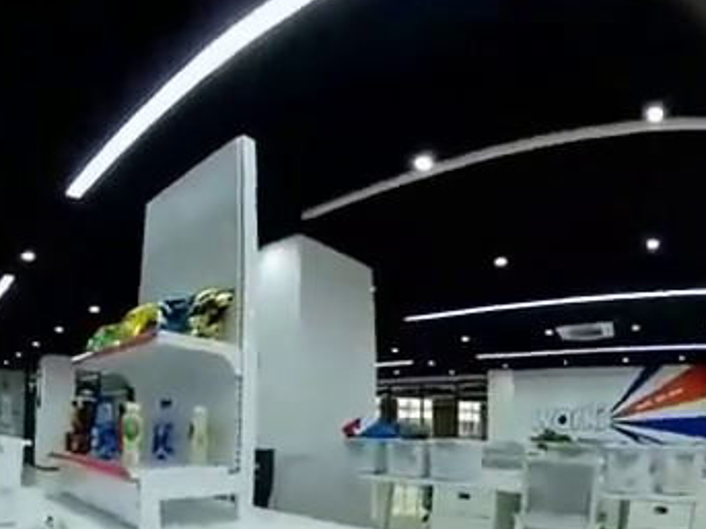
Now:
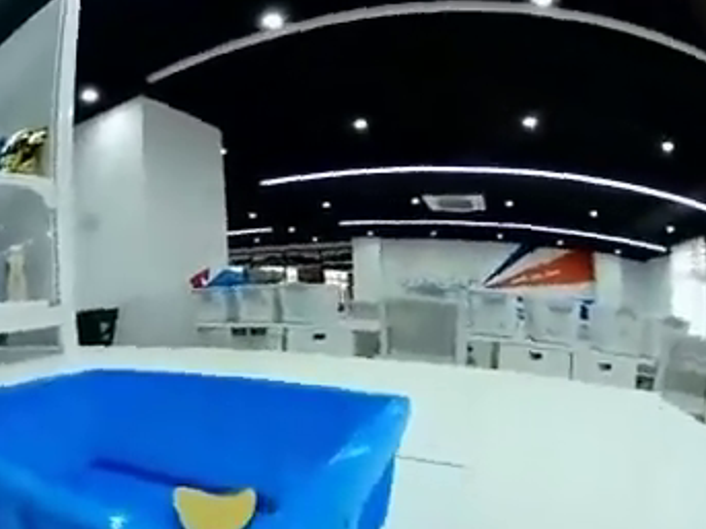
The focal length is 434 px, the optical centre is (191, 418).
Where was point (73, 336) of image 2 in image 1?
[249, 501]
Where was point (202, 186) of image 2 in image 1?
[353, 328]
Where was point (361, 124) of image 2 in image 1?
[501, 261]
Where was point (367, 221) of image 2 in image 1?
[502, 353]
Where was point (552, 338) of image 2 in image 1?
[677, 489]
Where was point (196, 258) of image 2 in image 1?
[348, 407]
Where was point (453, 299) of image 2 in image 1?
[590, 458]
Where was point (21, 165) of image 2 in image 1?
[209, 328]
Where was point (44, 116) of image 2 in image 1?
[230, 277]
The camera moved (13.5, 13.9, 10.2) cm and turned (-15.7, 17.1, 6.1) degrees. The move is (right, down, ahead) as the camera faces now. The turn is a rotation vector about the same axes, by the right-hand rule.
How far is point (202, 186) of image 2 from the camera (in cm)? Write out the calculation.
Match in image 1: (353, 328)
Lens distortion: too large to triangulate
Depth by eye ~ 325.7 cm
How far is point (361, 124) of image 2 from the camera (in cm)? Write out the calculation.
Match in image 1: (501, 261)
Lens distortion: too large to triangulate
Depth by eye ~ 310.5 cm
